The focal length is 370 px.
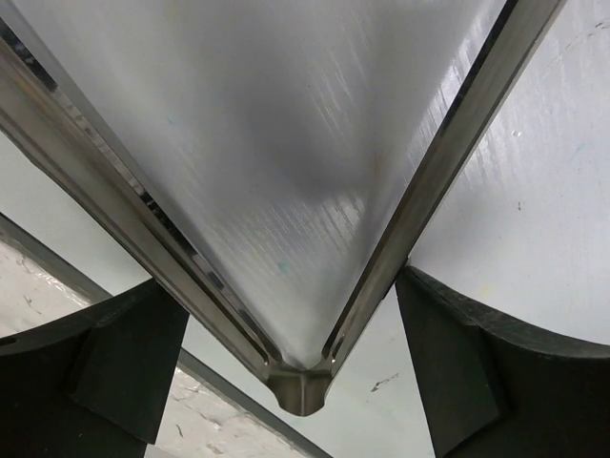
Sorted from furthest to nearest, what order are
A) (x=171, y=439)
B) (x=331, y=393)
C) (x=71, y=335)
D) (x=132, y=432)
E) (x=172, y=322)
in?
(x=171, y=439) > (x=331, y=393) > (x=172, y=322) > (x=132, y=432) > (x=71, y=335)

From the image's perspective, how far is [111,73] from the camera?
0.328 feet

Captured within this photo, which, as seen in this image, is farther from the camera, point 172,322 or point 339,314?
point 339,314

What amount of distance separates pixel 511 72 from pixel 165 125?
0.318ft

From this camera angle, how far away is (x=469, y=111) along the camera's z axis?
10.5cm

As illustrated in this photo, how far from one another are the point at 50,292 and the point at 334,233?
0.12 m

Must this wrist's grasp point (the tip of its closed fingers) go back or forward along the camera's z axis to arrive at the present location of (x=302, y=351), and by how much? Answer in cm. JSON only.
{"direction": "forward", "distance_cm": 3.6}

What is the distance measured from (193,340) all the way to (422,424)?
0.16 meters

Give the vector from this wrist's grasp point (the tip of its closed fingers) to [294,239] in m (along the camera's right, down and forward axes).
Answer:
(0.001, -0.014, -0.011)

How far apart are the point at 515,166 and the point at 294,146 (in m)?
0.07

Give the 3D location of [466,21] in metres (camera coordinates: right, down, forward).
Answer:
(0.039, -0.052, 0.090)

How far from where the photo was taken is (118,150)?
4.51 inches

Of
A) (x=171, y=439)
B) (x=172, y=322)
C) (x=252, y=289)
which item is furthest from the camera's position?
(x=171, y=439)

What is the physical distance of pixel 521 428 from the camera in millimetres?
67

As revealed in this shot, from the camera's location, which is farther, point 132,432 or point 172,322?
point 172,322

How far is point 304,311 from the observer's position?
0.17m

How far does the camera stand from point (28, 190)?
0.411ft

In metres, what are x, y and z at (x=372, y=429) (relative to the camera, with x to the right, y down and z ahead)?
(0.043, 0.129, 0.245)

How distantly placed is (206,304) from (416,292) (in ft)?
0.27

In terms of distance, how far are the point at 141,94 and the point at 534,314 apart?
175 mm

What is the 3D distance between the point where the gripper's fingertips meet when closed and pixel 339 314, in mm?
32

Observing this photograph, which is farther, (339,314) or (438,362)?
(339,314)

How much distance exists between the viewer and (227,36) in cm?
9.4

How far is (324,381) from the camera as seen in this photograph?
195mm

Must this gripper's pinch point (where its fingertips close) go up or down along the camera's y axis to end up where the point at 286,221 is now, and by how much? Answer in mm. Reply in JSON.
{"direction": "up", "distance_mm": 21}

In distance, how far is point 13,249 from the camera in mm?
143

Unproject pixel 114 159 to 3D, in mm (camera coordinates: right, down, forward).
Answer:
(-61, -23, 117)
